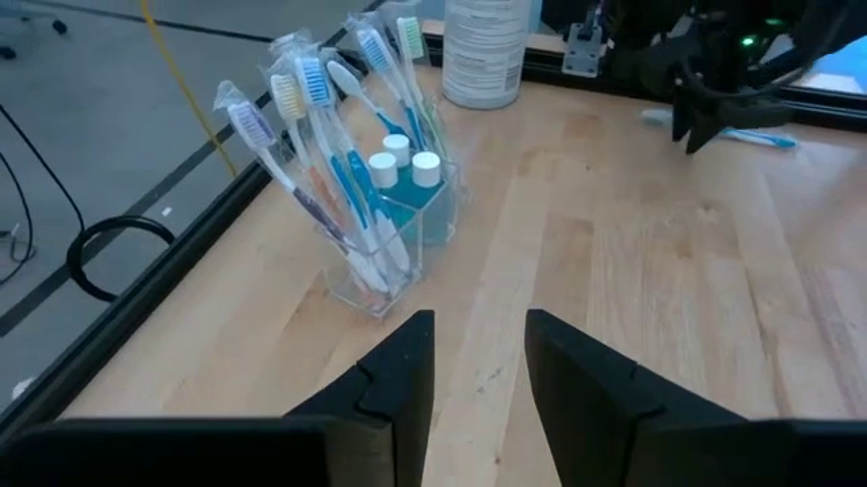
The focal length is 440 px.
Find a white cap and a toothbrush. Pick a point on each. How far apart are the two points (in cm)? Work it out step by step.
White cap: at (426, 160), depth: about 35.5 cm
Toothbrush: at (251, 126), depth: about 26.8 cm
Difference in the image plane: about 10.5 cm
Depth difference = 35.5 - 26.8 = 8.7 cm
Total distance = sqrt(difference in the image plane^2 + depth difference^2) = sqrt(10.5^2 + 8.7^2) = 13.6 cm
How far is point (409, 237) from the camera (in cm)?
35.1
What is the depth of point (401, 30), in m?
0.319
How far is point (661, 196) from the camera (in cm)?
47.5
